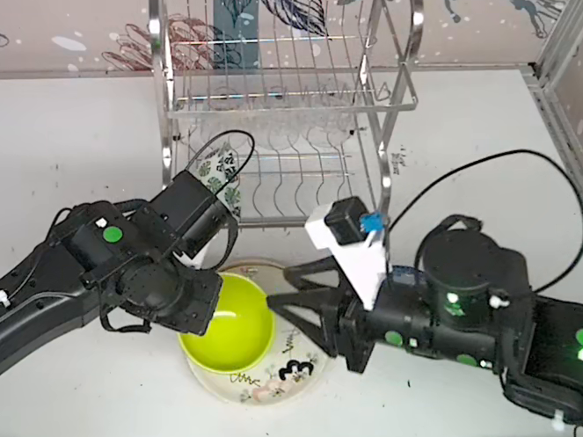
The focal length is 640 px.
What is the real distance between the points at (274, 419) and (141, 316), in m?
0.28
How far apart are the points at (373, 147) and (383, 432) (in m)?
0.38
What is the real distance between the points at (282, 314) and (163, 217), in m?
0.15
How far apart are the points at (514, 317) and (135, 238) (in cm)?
29.3
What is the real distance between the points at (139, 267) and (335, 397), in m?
0.47
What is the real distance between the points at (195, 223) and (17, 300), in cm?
17.8
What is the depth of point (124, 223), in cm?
54.1
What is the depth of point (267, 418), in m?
0.83
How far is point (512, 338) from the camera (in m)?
0.47
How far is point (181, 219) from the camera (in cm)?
57.3
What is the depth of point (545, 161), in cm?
43.3
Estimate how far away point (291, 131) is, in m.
1.05
